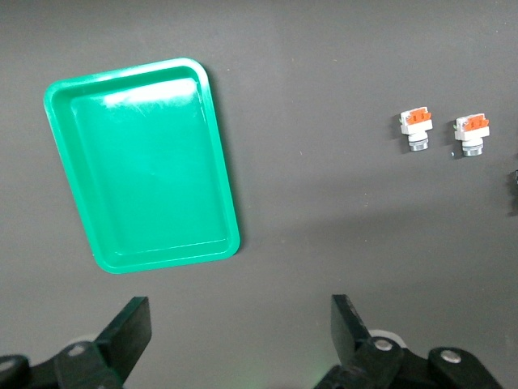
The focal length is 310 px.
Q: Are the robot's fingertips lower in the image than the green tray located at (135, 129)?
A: yes
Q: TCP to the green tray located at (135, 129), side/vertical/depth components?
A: left: 0.200 m, up: 0.145 m, forward: 0.371 m
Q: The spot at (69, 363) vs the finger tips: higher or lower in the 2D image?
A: lower
